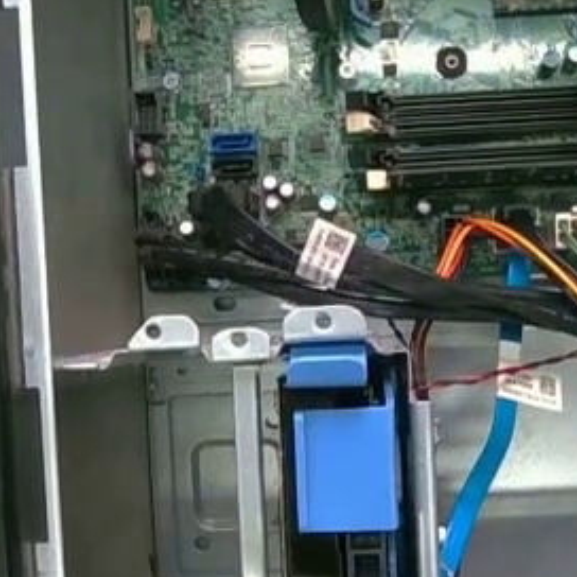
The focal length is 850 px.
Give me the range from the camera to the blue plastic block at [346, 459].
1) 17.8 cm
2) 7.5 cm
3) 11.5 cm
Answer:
1
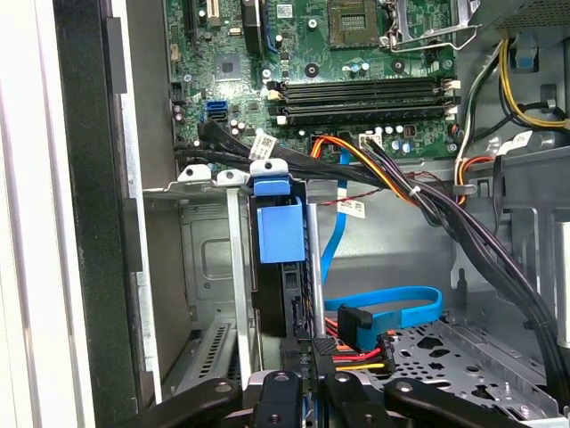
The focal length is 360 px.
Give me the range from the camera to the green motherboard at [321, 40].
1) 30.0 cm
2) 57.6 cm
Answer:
1
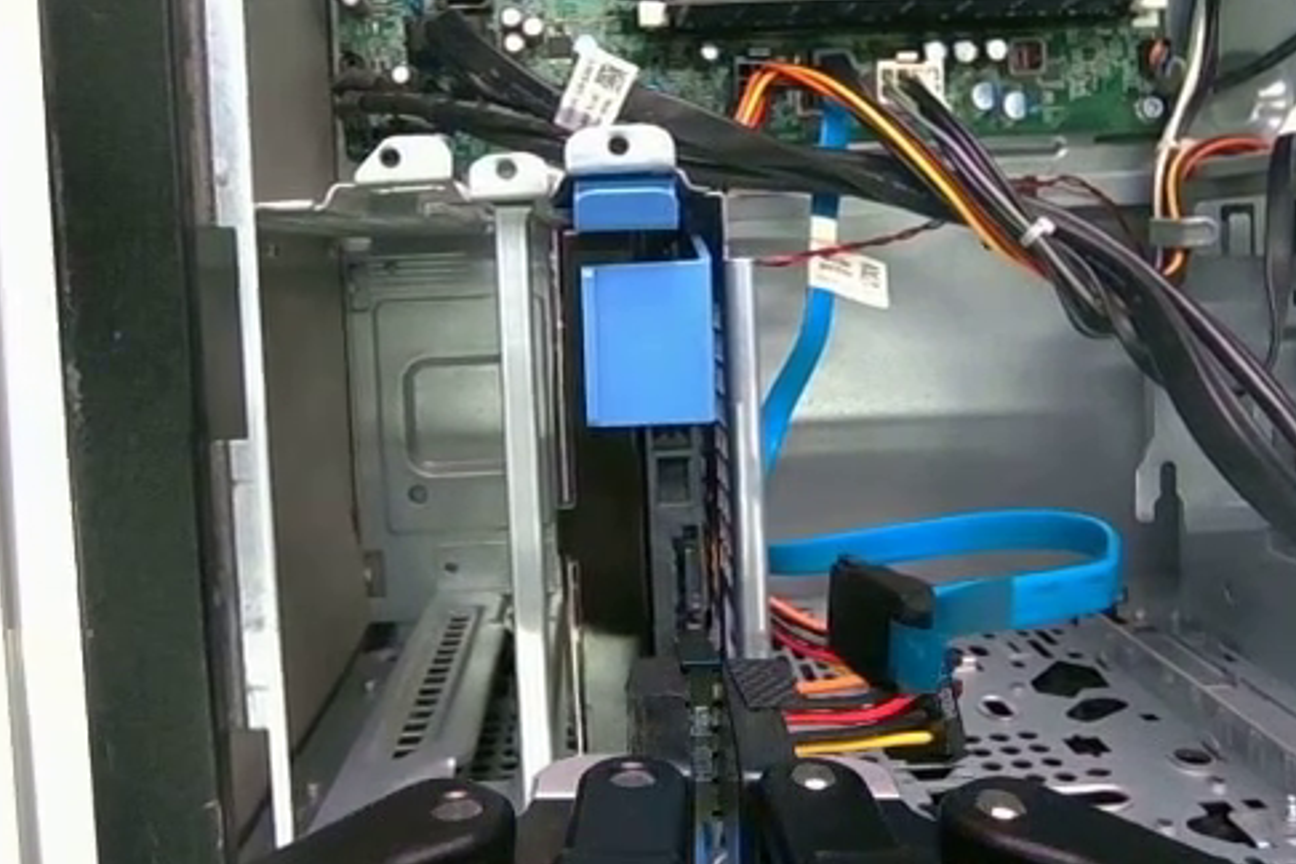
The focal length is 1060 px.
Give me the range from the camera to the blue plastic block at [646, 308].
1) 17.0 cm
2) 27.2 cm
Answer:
1
